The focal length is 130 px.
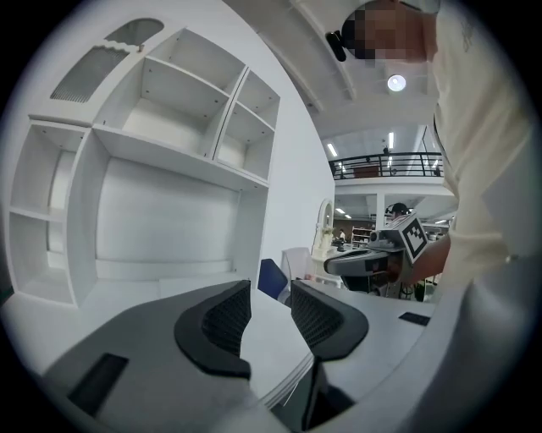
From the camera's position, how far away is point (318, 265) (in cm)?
144.1

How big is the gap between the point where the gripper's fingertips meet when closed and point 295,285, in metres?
0.018

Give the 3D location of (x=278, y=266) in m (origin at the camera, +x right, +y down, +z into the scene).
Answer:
(0.061, 0.449, 1.064)

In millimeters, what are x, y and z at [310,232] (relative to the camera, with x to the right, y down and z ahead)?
(509, 227, 1602)

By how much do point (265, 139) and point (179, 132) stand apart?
46.5 centimetres

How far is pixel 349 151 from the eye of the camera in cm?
441.0

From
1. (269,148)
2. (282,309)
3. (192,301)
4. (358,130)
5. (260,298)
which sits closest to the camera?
(192,301)

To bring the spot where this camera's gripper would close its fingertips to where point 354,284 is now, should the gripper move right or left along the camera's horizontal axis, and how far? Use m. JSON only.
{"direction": "right", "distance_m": 0.154}

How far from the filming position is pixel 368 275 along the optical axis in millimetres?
165

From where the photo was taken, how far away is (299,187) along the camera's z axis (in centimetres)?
134.0

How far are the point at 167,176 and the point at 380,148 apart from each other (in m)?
6.116

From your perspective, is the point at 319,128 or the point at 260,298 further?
the point at 319,128

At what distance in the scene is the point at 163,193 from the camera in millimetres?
483

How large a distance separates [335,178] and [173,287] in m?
5.318

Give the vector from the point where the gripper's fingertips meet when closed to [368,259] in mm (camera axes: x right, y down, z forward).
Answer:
(148, 16, 58)

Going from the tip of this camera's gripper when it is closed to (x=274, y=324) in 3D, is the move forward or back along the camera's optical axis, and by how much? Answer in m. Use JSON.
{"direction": "forward", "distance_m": 0.243}

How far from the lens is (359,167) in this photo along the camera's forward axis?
12.738 ft

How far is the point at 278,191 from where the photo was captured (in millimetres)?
1078

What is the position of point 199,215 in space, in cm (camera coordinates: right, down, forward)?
(-37.7, -0.2, 61.8)

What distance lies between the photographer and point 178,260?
1.750ft

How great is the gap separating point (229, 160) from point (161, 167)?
377 millimetres

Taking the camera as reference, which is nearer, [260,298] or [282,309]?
[282,309]

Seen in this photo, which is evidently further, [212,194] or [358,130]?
[358,130]

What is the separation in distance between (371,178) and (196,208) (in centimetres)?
462.3

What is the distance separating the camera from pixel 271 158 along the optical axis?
24.65 inches

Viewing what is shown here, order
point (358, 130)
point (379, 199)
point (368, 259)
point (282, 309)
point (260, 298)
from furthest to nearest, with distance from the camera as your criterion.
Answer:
point (358, 130), point (379, 199), point (260, 298), point (282, 309), point (368, 259)

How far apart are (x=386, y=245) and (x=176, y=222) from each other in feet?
2.482
